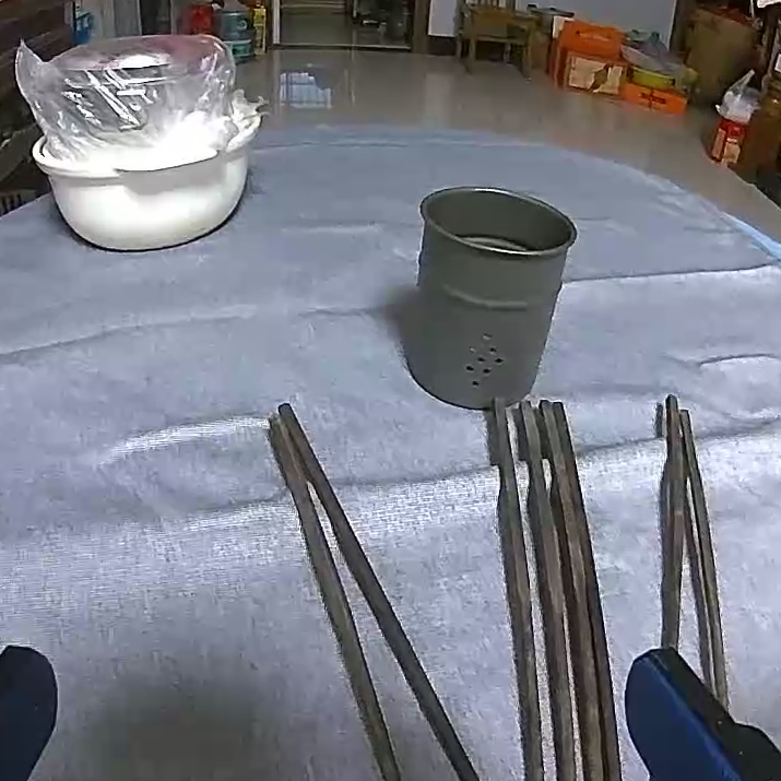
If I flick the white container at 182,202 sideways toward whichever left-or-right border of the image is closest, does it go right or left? left
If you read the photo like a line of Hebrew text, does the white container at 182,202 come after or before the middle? after
